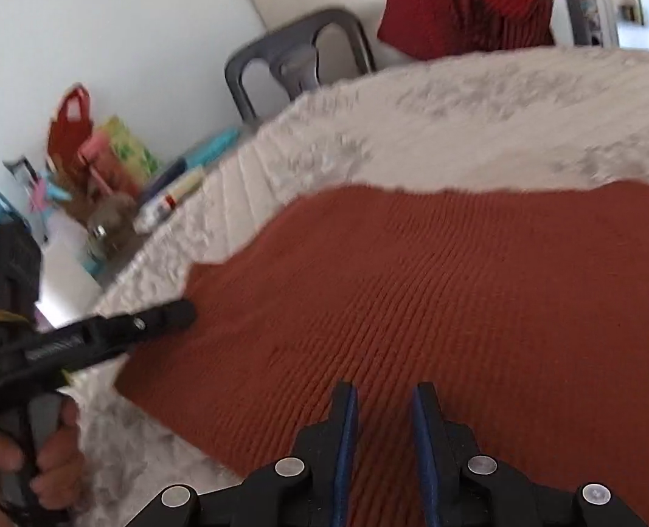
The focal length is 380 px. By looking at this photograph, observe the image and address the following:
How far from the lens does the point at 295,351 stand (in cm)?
17.5

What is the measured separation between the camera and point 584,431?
93 millimetres

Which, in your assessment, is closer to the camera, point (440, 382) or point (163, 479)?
point (440, 382)

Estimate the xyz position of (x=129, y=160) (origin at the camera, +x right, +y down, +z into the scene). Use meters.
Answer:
(-0.483, -0.259, 0.811)

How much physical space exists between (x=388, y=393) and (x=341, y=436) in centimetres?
5.1

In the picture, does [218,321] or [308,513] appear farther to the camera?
[218,321]

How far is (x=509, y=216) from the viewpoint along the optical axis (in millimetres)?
185

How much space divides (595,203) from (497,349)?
0.354 ft

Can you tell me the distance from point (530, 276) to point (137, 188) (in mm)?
853

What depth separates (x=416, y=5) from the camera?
2.285ft

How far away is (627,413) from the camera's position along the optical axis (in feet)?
0.293

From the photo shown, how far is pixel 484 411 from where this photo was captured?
115mm

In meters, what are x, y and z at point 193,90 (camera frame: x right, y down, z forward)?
(-0.403, -0.517, 0.994)

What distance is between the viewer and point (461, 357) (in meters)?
0.135

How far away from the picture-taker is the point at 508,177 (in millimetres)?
232

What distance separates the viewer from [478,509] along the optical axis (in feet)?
0.204

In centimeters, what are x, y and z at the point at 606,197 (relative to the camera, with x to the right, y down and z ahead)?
(15.1, -4.1, 16.1)

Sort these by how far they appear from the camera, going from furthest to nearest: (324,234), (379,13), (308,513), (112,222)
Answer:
1. (379,13)
2. (112,222)
3. (324,234)
4. (308,513)

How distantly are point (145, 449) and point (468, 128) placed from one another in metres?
0.358

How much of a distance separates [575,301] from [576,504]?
9.7 centimetres

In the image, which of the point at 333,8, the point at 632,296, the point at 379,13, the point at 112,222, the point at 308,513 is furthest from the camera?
the point at 379,13

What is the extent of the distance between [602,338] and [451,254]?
8.6 cm

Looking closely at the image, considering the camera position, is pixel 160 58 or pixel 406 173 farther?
pixel 160 58
